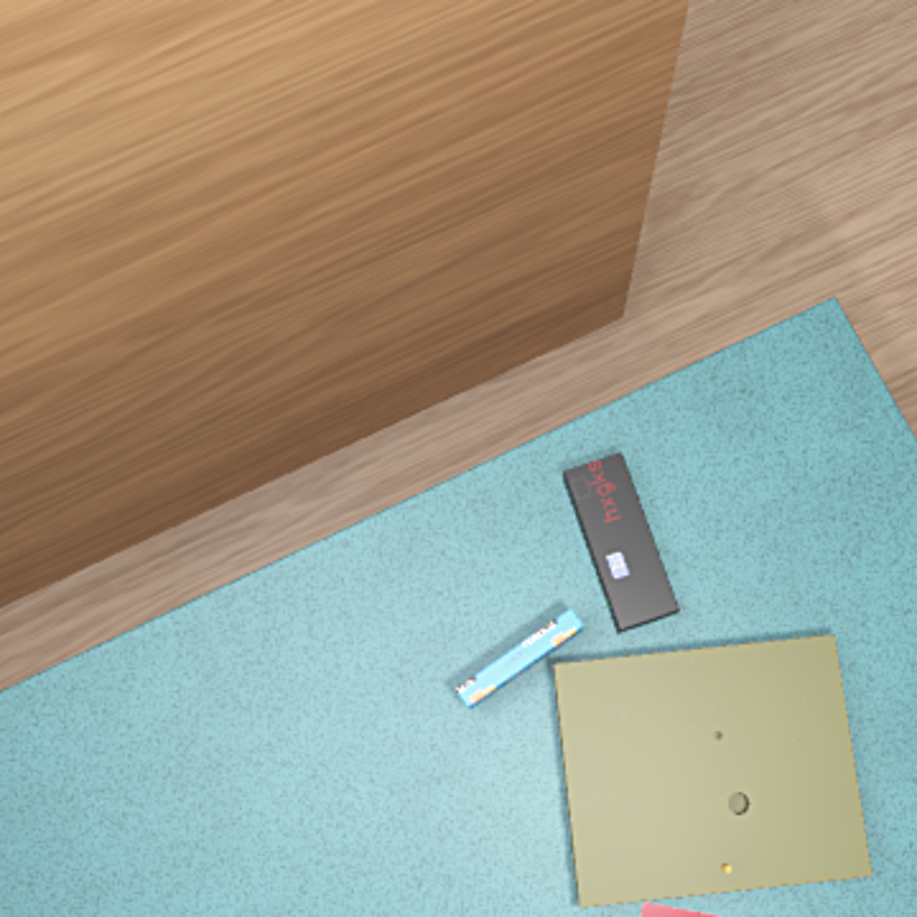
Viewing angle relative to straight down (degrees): 13°
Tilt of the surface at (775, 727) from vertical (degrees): 90°
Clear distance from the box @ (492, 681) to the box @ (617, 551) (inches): 1 inch
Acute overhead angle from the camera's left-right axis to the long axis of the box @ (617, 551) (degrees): 72°
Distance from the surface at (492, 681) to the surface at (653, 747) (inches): 4 inches
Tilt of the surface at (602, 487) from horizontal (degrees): 0°
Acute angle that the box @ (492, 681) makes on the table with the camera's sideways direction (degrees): 34°
